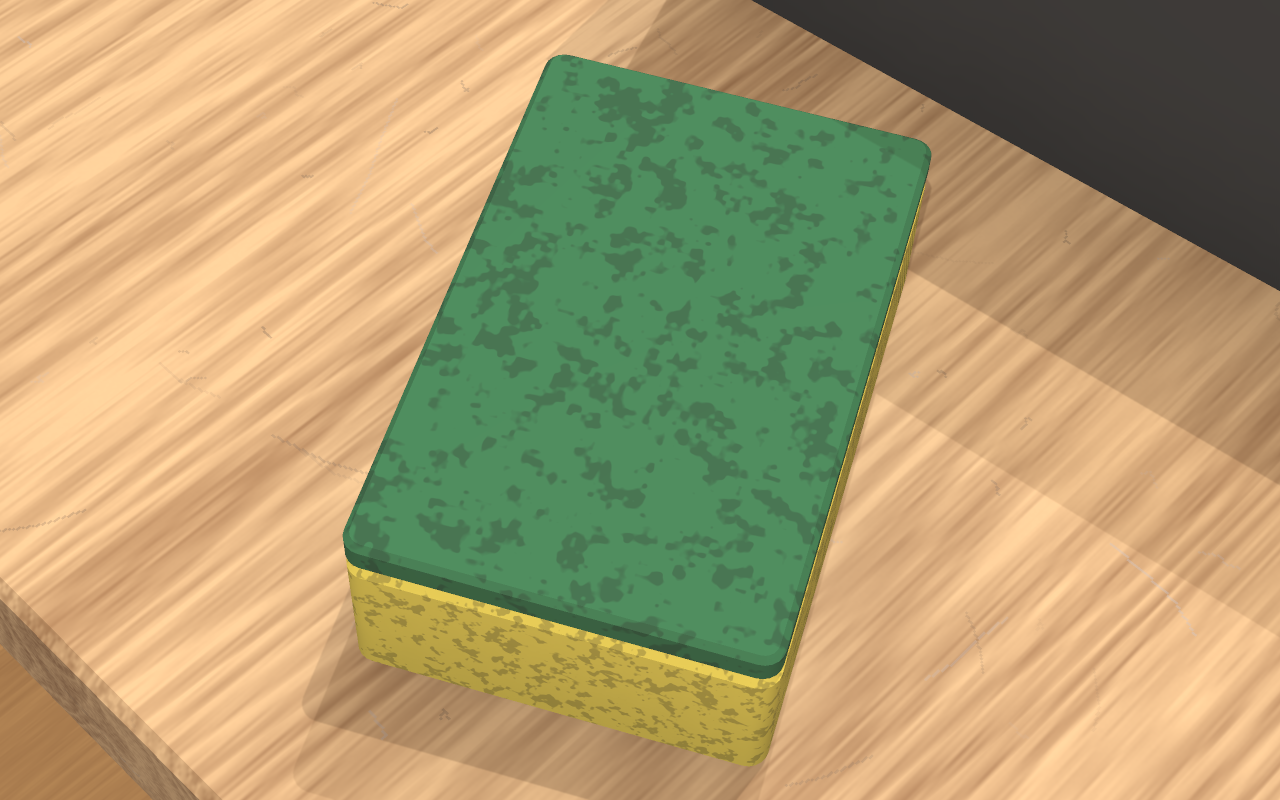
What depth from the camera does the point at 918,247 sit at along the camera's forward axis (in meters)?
0.400

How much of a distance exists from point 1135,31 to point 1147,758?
0.119 metres

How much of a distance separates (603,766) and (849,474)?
0.216 ft

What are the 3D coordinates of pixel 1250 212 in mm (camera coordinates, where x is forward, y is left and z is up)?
(388, -104, 32)

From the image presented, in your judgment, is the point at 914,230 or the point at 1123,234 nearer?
the point at 914,230

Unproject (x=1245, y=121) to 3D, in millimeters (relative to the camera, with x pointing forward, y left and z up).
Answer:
(375, -99, 46)

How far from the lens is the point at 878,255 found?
35.4cm

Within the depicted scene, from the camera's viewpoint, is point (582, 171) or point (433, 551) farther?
point (582, 171)

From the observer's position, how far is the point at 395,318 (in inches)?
15.25

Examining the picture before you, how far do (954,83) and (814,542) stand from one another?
0.122m

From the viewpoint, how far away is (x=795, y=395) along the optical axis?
33.8 cm

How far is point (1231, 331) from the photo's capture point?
39.2 cm

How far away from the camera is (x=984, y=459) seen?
0.375 m

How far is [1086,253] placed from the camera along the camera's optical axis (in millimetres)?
400

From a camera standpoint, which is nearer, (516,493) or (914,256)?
(516,493)

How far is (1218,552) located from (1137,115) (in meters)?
0.077

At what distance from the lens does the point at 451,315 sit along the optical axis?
0.345m
